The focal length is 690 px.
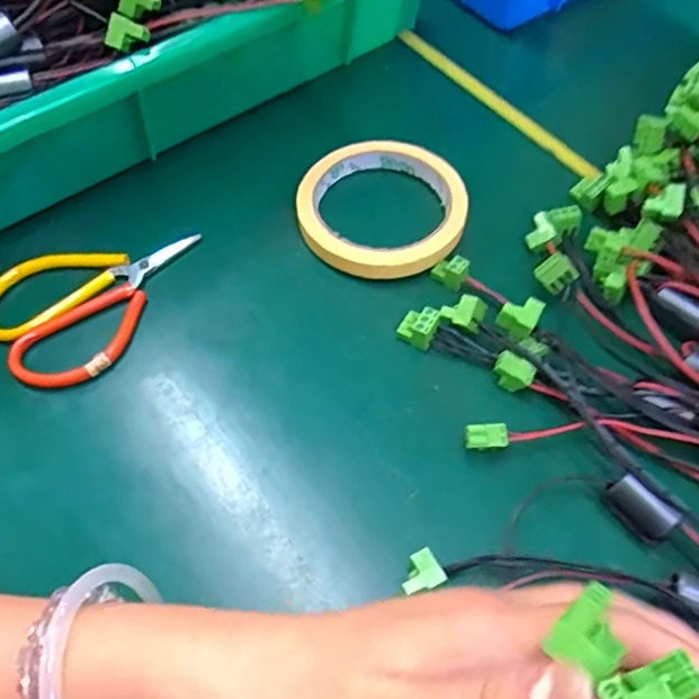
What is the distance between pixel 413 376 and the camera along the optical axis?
351 millimetres

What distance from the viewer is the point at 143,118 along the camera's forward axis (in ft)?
1.234

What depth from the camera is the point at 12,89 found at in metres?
0.335

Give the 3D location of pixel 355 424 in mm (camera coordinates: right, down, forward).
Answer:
(3, 36, 332)

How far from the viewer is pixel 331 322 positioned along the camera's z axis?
36.4 cm

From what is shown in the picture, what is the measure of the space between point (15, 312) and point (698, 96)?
38.1 centimetres

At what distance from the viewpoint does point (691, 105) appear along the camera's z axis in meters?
0.375

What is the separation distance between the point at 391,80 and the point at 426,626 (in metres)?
0.400

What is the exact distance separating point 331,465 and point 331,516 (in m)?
0.024

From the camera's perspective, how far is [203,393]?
33.8cm

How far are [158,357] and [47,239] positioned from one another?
0.103 metres

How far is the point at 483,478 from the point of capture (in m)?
0.325

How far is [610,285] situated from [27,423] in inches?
11.91

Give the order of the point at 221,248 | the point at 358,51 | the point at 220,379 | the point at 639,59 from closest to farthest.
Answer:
the point at 220,379 < the point at 221,248 < the point at 358,51 < the point at 639,59

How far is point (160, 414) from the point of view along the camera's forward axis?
1.082ft

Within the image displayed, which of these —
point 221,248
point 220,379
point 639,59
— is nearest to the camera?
point 220,379

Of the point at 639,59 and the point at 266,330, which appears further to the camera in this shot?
the point at 639,59

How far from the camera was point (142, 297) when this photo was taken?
14.26 inches

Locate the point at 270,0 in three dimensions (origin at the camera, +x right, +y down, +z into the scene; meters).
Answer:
(-0.043, -0.189, 0.371)

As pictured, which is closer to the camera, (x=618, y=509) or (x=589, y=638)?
(x=589, y=638)

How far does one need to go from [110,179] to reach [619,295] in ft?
0.971

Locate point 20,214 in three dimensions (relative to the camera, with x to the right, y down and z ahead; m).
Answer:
(-0.183, -0.075, 0.382)

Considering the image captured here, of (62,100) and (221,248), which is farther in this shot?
(221,248)
